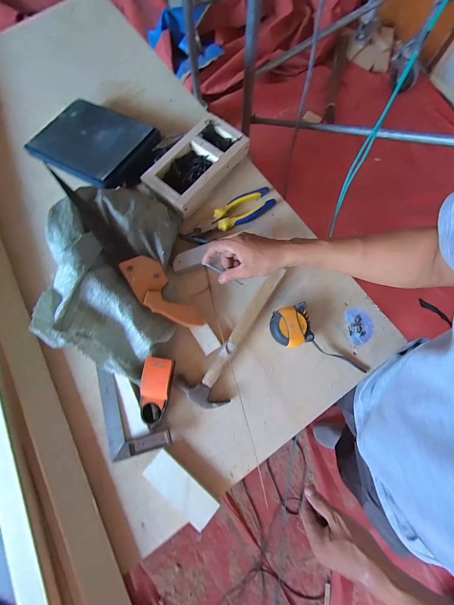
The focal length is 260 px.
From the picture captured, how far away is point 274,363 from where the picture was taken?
0.49m

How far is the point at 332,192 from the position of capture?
1565 mm

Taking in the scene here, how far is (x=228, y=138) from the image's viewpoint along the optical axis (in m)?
0.54

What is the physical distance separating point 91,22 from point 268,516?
66.19 inches

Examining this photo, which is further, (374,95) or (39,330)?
(374,95)

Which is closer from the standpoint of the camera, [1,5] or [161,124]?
[161,124]

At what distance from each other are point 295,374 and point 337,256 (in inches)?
9.21

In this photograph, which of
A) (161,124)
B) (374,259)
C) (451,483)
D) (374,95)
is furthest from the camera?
(374,95)

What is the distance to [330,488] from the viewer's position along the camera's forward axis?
3.437 feet

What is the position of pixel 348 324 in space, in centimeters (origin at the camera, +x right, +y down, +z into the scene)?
(23.9, 4.4, 50.3)

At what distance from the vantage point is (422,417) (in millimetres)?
272

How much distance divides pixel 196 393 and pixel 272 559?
3.527ft

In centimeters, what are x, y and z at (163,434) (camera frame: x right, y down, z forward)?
(-10.9, 22.9, 44.4)

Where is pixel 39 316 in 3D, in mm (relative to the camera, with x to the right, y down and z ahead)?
(-295, 22, 403)

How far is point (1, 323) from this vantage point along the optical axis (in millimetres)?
485

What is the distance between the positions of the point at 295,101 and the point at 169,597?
2.49 m

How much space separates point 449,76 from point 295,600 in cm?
260.0

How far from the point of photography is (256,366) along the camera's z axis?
19.17 inches

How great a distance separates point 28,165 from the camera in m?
0.56

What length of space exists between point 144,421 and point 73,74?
814 mm

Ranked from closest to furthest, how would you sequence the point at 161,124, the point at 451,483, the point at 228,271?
the point at 451,483 → the point at 228,271 → the point at 161,124

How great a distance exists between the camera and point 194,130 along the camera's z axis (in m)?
0.53

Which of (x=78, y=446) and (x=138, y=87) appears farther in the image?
(x=138, y=87)
